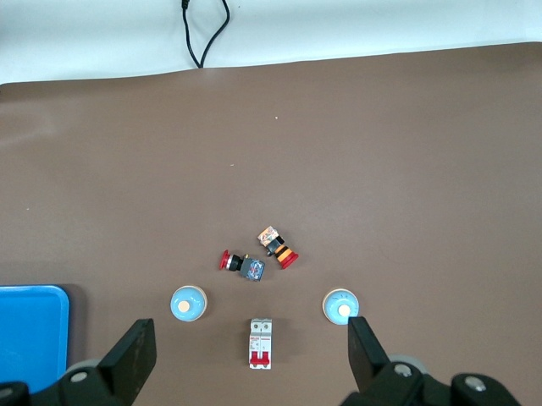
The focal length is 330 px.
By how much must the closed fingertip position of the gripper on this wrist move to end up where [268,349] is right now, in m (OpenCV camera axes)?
(0.004, 0.177, 0.366)

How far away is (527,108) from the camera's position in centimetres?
64.4

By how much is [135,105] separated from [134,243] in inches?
10.87

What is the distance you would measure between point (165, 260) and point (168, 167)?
0.179m

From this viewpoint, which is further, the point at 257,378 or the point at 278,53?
the point at 278,53

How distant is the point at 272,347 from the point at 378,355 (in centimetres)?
52.2

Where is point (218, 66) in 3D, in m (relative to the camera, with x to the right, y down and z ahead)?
(-0.112, -0.281, 0.663)

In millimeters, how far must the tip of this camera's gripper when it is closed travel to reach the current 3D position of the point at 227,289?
459

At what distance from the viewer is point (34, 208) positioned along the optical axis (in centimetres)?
63.0

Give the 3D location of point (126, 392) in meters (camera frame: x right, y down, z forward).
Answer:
(-0.054, 0.070, 0.119)

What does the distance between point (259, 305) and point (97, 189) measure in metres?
0.384

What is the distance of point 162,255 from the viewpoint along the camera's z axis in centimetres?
61.6

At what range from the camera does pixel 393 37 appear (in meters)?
0.659

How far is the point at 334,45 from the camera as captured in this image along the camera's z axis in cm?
66.1

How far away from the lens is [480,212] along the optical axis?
24.37 inches

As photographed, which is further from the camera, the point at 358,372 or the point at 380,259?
the point at 380,259

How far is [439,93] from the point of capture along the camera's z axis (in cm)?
65.0

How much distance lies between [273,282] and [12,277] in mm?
494

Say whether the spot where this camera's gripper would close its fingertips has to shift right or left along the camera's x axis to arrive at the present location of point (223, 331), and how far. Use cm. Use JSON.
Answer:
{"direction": "left", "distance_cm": 8.0}

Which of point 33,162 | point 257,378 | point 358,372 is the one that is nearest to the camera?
point 358,372

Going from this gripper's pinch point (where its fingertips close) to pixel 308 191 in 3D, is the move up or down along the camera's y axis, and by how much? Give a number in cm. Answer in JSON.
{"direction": "up", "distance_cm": 8.4}

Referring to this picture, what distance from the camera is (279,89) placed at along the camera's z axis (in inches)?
25.81

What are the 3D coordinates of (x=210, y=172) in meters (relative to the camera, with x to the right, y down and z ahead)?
(-0.121, -0.061, 0.635)

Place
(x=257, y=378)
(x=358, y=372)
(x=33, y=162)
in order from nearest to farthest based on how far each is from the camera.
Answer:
(x=358, y=372), (x=257, y=378), (x=33, y=162)

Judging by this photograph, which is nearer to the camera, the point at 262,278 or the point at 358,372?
the point at 358,372

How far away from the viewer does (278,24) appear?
651 mm

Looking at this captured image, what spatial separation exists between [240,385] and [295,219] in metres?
0.316
